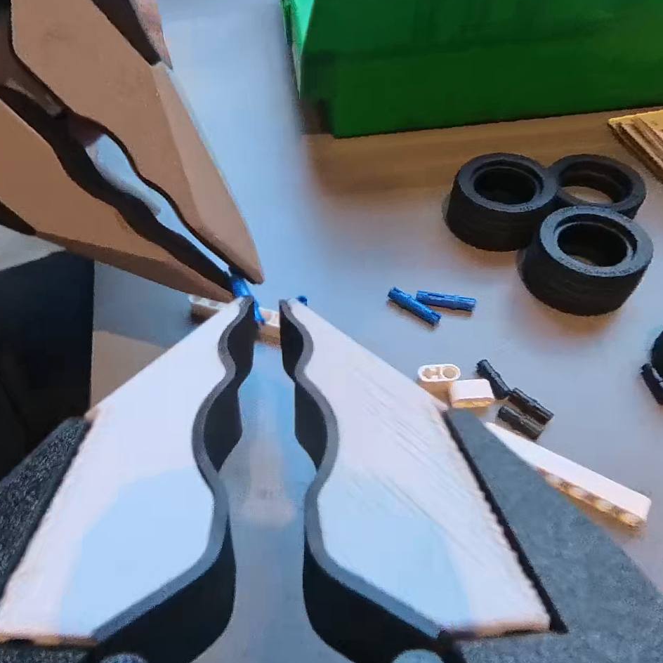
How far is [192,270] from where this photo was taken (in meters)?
0.162

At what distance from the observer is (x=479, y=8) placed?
0.273 meters

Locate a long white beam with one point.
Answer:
[576, 488]

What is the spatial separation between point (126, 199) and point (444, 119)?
0.693ft

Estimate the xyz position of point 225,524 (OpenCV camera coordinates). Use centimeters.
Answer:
(-1.5, 2.7, 7.6)

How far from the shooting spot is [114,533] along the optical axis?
70 millimetres

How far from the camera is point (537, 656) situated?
0.205ft

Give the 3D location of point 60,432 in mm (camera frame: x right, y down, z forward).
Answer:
(-45, 17, 87)

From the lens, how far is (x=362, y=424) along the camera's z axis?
9.5 cm

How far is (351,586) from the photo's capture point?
67 millimetres

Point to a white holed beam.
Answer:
[208, 307]

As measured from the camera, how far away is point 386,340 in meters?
0.235

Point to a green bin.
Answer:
(583, 3)

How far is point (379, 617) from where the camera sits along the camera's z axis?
0.216ft
